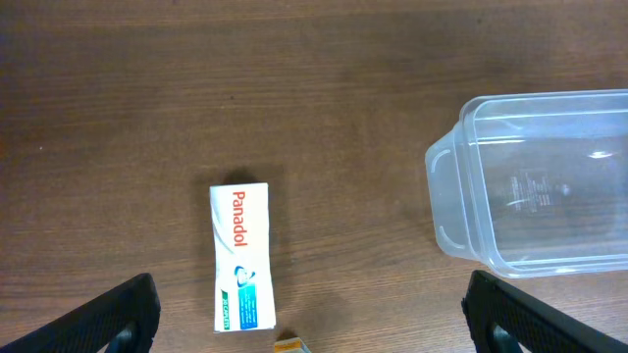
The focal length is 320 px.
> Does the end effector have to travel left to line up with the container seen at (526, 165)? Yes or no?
No.
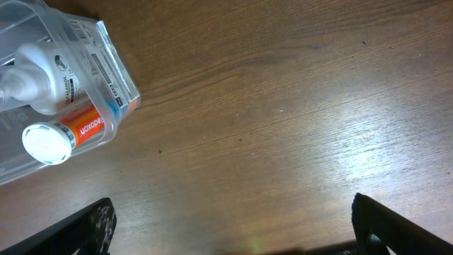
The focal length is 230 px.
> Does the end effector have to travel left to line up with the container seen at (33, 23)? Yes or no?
Yes.
